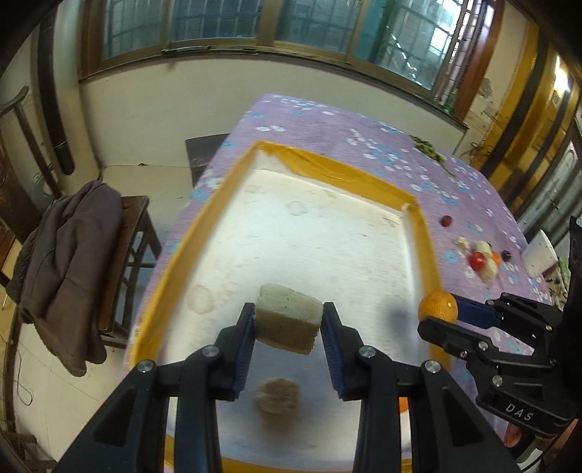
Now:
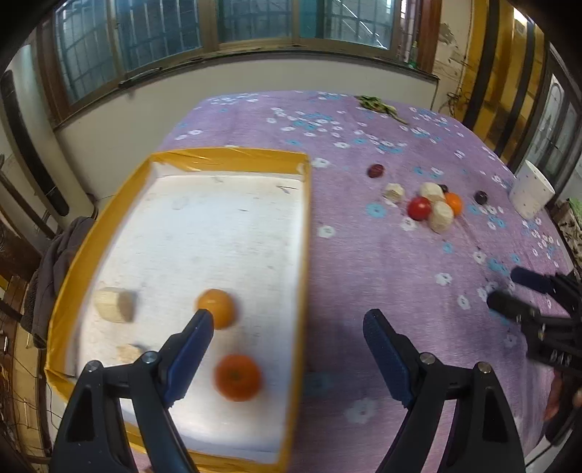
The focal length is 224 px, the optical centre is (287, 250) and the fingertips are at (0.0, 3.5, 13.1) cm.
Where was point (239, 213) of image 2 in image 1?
[360, 237]
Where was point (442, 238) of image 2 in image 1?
[486, 287]
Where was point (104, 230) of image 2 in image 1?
[208, 217]
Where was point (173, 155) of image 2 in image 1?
[287, 152]
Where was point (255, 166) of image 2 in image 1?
[368, 193]
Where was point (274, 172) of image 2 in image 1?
[381, 203]
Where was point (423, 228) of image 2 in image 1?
[477, 277]
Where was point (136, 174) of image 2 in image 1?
[244, 159]
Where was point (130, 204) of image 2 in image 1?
[233, 192]
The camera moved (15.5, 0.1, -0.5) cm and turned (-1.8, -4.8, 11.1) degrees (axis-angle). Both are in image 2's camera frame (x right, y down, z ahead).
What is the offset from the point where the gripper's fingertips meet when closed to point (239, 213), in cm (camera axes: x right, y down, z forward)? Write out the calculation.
Same point in image 1: (360, 237)
Lens distortion: small
With the camera's turn undone = (360, 237) rotated by (1.8, 4.8, -11.1) degrees = (377, 213)
Shift in x = 377 − 239 = 138 px
Pixels from centre = 377 − 287 = 90 px
Depth = (focal length × move right − pixels from centre × move ahead) ÷ shift = (224 × 15.5 − 90 × (-0.5)) ÷ 138 = (3472 − (-45)) ÷ 138 = 3517 ÷ 138 = 25.5 cm
Right of the camera ≈ -5.6 cm
Down from the camera ≈ -4.3 cm
From the fingertips = (right, down, depth) − fingertips = (-5.6, -4.3, 25.5) − (0.0, 3.5, 13.1) = (-5.6, -7.8, 12.4) cm
Between the fingers? no
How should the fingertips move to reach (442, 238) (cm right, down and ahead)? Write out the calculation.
Same point in image 1: (486, 287)
Lens distortion: too large to triangulate
Depth by eye ≈ 22.9 cm
Right of the camera ≈ 19.2 cm
Down from the camera ≈ -1.5 cm
From the fingertips = (right, down, depth) − fingertips = (19.2, -1.5, 22.9) − (0.0, 3.5, 13.1) = (19.2, -5.0, 9.8) cm
Between the fingers? no
